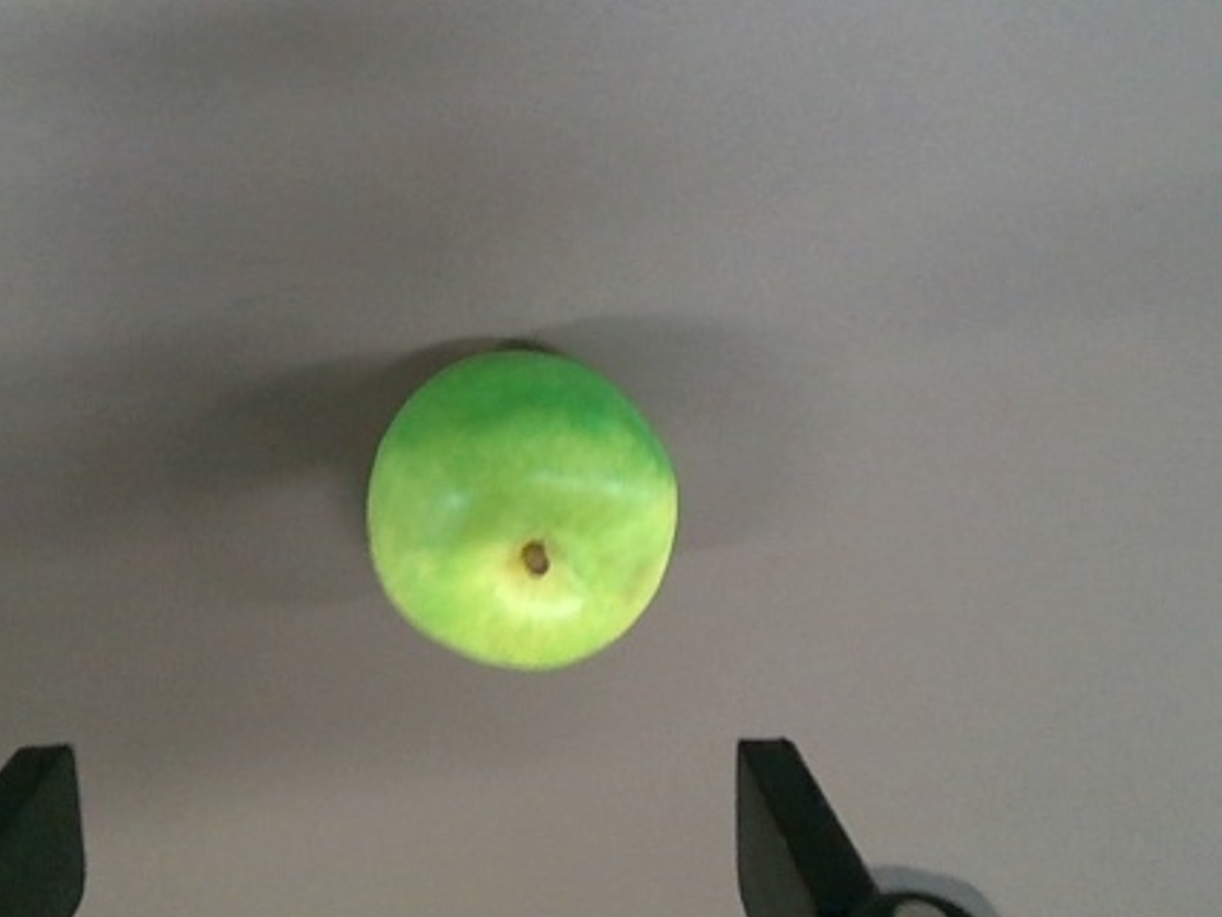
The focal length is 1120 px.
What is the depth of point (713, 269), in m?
0.313
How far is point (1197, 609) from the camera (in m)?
0.363
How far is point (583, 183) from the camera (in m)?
0.303
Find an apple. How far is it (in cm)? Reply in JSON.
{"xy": [520, 500], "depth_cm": 27.0}
